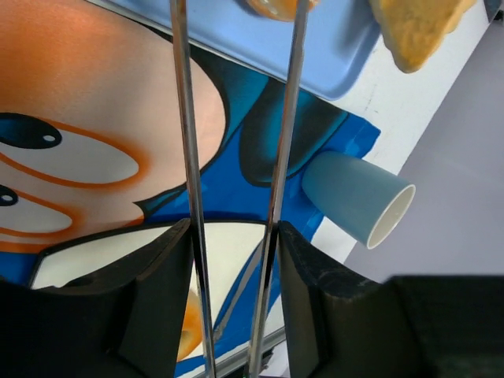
Q: Which way, and how far, should the hand shift sideways to be centered on the small sugared bun @ [191, 338]?
A: left: 4.9 cm
Q: Approach-axis distance from fingertips to the blue tray @ [343, 31], please.
A: about 20.3 cm
Q: What's the camera depth reading for the bread @ [415, 25]?
A: about 23.4 cm
Q: What lateral offset do the fingertips have to make up to be aligned with the blue tray @ [343, 31]?
A: right: 9.1 cm
